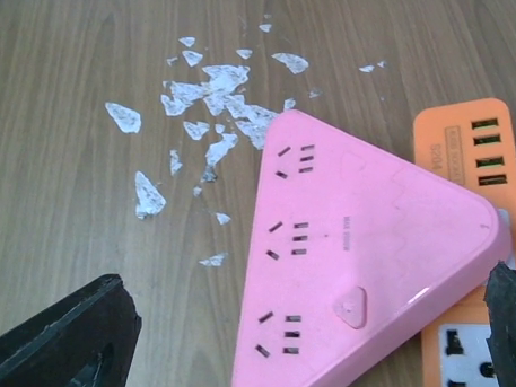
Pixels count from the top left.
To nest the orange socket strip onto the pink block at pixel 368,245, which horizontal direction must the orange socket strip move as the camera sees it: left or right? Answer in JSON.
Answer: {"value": "left"}
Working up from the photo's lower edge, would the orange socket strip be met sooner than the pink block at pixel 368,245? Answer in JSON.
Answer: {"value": "no"}
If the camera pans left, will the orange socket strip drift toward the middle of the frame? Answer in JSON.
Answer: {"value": "no"}
